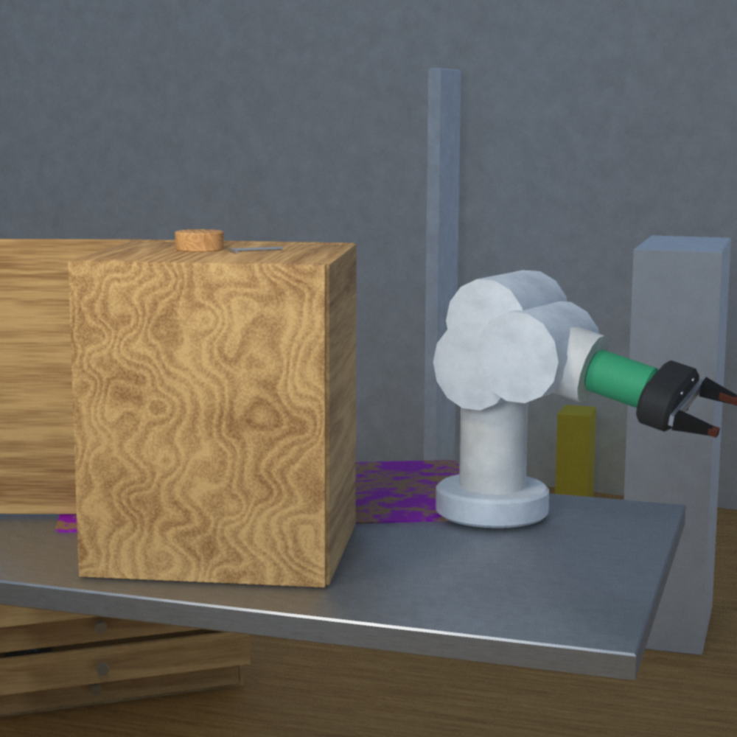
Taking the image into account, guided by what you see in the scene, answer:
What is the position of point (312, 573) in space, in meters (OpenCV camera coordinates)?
(-0.059, 0.218, 1.514)

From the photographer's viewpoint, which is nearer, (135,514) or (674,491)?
(135,514)

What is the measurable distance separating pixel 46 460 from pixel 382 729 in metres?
1.52

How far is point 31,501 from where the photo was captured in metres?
1.77

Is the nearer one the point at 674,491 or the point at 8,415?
the point at 8,415

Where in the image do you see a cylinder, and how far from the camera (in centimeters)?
(199,240), 157.7 centimeters

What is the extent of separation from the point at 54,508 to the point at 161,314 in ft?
1.34

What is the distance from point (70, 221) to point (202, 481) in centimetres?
439.7

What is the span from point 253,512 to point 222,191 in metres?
3.99

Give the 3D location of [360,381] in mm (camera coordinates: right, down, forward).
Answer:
(-29, 48, 5267)

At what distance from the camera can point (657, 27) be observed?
4584 mm

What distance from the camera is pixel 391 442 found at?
206.79 inches

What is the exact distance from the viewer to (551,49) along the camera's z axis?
4.75m

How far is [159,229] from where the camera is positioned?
218.35 inches

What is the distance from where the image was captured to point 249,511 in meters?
1.51

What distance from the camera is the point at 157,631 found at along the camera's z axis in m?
3.08

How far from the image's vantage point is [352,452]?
169.5 centimetres
